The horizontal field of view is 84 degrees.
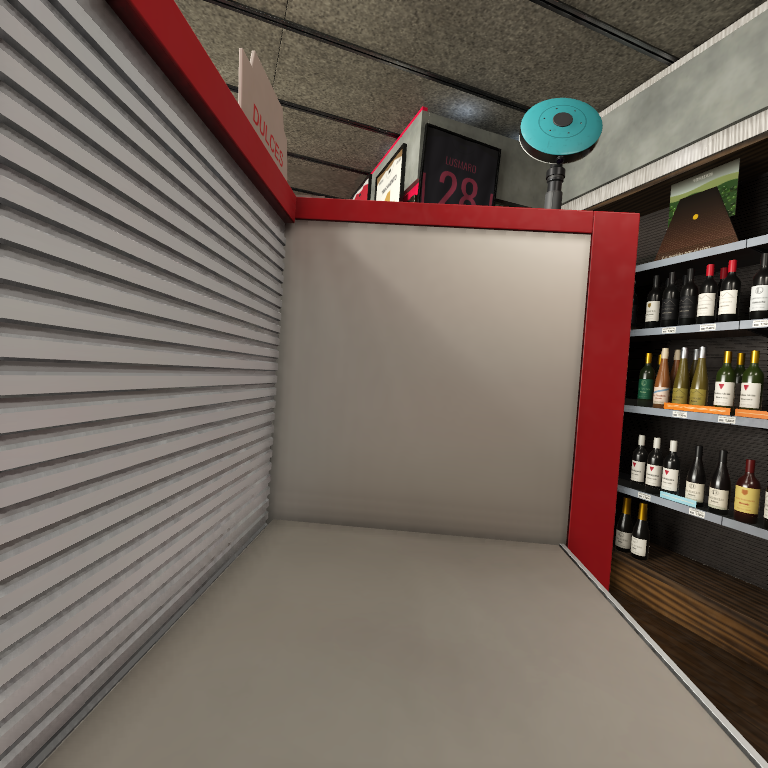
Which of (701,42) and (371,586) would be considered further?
(701,42)

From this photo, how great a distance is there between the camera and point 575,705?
25.6 cm

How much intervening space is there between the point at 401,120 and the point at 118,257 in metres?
3.298

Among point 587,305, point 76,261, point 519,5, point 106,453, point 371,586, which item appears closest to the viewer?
point 76,261

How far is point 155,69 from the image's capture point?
0.264 meters

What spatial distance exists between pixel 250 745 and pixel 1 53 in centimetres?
32.6

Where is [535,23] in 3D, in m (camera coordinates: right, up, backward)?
(0.759, 1.806, -2.118)

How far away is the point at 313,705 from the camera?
24.2 centimetres

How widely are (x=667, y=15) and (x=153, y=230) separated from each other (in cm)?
284.2

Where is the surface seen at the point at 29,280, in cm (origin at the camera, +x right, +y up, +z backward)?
(-15.5, 4.5, -18.5)

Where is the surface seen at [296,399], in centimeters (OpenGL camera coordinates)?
(-11.3, -2.0, -54.8)

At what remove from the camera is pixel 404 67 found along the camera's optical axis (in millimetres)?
2473

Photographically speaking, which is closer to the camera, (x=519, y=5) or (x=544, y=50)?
(x=519, y=5)

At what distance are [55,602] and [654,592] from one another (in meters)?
2.696

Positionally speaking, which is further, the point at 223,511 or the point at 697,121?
the point at 697,121

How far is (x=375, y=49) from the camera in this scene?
7.746 feet

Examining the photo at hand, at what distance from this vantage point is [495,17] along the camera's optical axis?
2.099 metres

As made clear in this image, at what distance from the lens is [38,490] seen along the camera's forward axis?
19.7cm

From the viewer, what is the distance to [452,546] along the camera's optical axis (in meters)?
0.486

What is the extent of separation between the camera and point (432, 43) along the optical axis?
2290mm

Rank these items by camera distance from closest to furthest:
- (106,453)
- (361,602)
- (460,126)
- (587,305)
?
(106,453), (361,602), (587,305), (460,126)

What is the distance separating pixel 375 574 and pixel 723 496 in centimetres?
223.4

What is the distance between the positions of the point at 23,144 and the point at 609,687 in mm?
433
